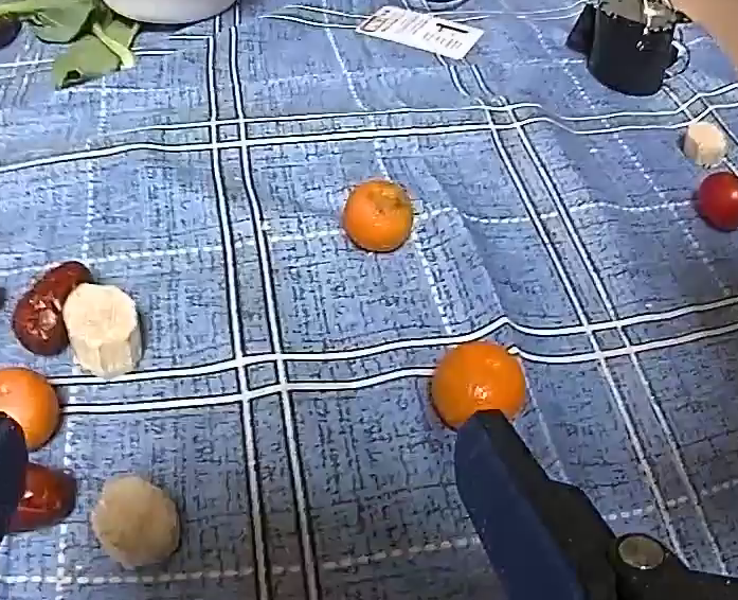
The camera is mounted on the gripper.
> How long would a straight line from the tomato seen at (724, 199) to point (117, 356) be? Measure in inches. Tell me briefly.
They're about 12.1 inches apart.
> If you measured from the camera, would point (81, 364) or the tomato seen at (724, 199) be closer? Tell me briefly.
I'd say point (81, 364).
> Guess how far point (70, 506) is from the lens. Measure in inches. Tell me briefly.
I'd estimate 7.9 inches.
